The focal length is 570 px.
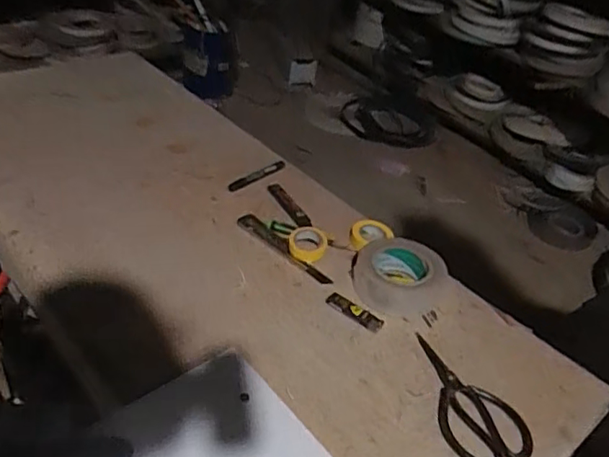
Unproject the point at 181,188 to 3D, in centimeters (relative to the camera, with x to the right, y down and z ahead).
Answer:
(-20.7, -6.7, 93.8)

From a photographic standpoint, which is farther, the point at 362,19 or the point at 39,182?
the point at 362,19

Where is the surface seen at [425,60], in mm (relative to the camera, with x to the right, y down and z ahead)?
(499, -695, 2430)

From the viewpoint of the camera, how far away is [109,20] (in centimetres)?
253.8

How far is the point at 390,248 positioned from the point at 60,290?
470mm

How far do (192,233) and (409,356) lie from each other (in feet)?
1.23

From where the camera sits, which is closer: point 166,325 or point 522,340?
point 166,325

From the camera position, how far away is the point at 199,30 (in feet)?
8.38

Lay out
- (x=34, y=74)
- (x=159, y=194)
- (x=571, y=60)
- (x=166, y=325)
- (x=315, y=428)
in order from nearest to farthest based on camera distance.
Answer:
(x=315, y=428), (x=166, y=325), (x=159, y=194), (x=34, y=74), (x=571, y=60)

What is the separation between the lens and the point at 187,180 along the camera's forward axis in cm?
95.4

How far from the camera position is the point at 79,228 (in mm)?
826

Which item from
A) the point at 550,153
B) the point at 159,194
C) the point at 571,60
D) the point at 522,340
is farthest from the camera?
the point at 550,153

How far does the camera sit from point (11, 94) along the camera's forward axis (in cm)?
112.9

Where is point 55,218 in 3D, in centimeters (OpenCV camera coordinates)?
(-37.9, -1.5, 83.4)

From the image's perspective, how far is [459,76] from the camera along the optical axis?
7.973 ft

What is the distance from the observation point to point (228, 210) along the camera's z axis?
0.92 metres

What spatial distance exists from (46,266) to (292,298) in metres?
0.35

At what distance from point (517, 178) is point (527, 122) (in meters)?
0.23

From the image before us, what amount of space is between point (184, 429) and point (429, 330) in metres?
0.37

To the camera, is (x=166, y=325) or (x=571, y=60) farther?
(x=571, y=60)

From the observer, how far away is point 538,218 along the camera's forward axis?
242.7 centimetres

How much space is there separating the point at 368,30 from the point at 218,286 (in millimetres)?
2208

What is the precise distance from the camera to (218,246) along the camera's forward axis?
0.87 meters
